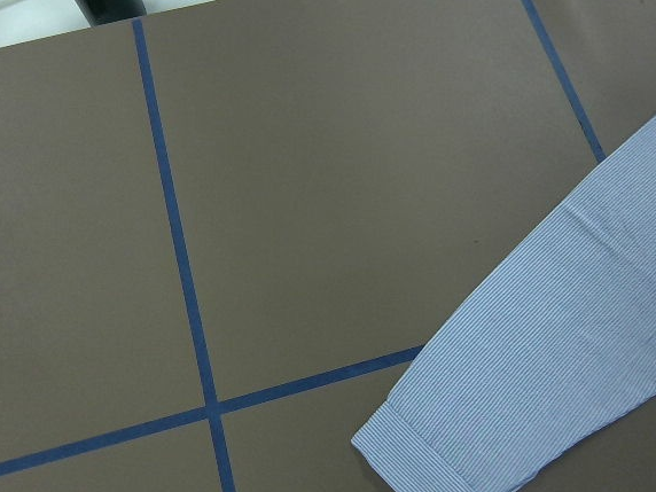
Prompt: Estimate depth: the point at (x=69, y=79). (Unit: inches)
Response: 20.7

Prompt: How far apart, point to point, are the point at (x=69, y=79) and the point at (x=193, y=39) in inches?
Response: 5.1

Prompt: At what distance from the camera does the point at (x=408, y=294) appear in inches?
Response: 18.4

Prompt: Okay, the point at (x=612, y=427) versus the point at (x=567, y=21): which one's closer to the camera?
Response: point at (x=612, y=427)

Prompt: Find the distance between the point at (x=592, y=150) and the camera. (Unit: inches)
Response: 20.1

